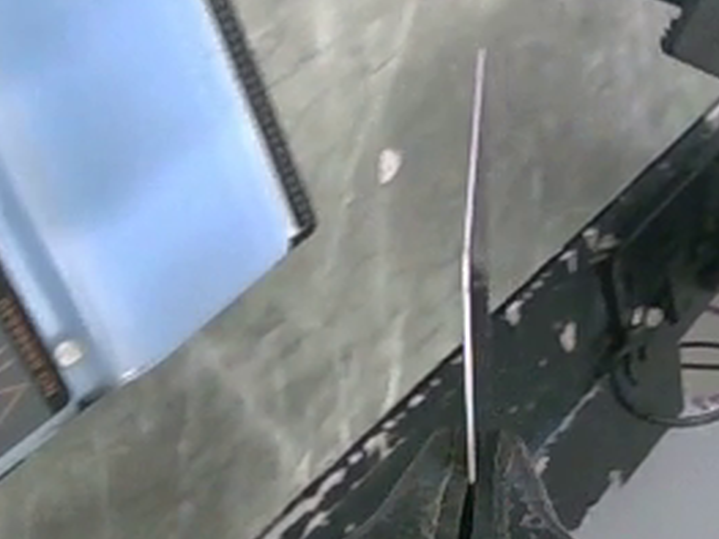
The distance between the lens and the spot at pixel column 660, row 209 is 45.5 cm.
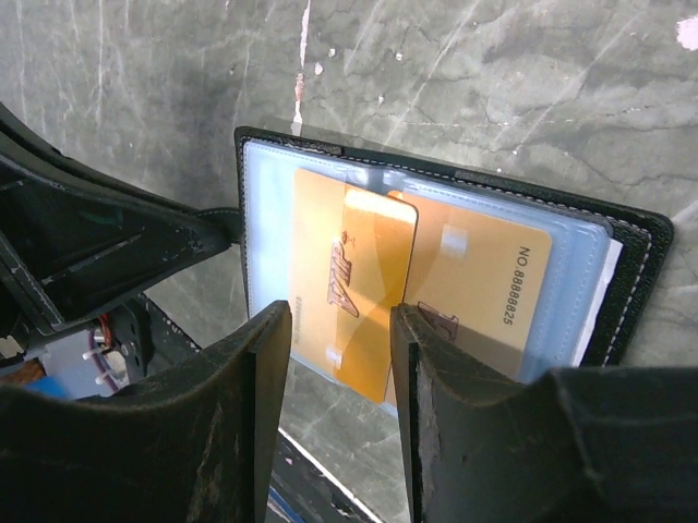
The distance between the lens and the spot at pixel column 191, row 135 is 22.5 cm.
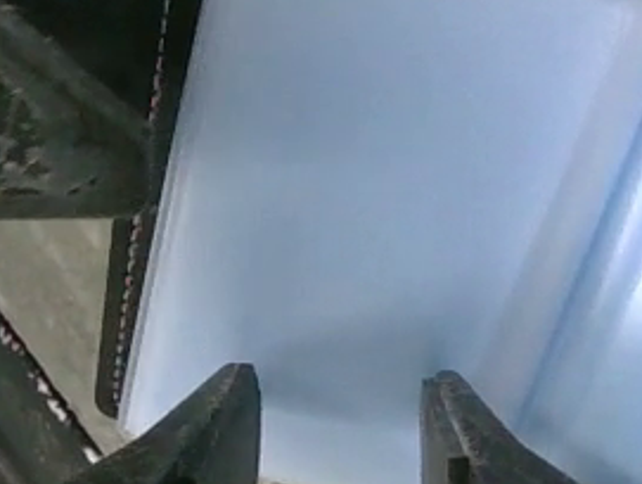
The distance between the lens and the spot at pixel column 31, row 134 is 11.6 cm.
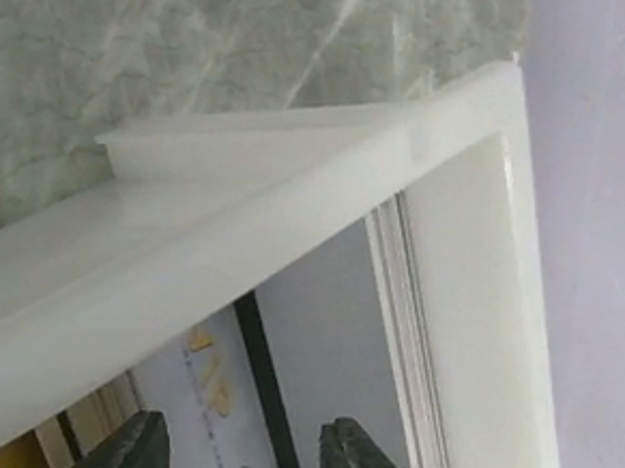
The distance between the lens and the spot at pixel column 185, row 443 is 17.8 cm.
